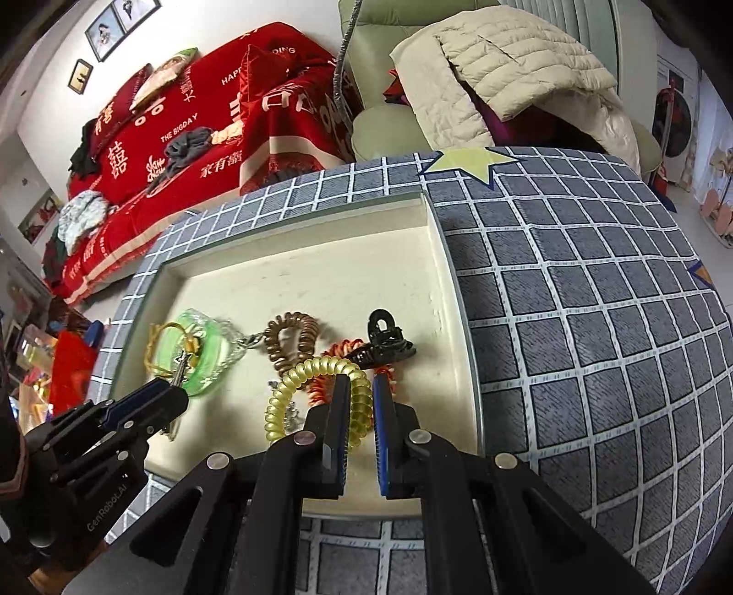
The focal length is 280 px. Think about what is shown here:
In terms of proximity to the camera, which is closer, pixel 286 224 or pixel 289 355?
pixel 289 355

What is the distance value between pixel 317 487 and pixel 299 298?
16.6 cm

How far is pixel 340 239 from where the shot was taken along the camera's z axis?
23.9 centimetres

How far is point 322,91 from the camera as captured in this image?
0.77 m

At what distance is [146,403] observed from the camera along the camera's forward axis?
4.98 inches

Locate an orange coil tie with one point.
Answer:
(338, 350)

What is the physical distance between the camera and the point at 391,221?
0.729ft

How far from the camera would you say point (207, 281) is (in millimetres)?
265

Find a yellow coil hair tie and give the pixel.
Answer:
(311, 375)

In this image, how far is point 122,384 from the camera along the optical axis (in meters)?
0.19

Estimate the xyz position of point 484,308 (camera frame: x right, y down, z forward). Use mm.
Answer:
(82, -3, 171)

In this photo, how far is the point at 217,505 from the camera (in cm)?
4.8

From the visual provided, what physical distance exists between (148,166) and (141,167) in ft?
0.29

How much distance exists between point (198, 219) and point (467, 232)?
0.37 meters

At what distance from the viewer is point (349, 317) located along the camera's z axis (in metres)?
0.19

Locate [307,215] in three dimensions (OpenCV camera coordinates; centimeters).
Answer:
(-4.3, -8.1, 22.1)

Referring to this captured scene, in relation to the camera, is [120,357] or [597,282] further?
[120,357]

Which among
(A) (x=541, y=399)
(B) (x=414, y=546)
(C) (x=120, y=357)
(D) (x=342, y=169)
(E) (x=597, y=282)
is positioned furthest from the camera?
(D) (x=342, y=169)

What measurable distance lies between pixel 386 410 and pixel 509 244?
0.17m
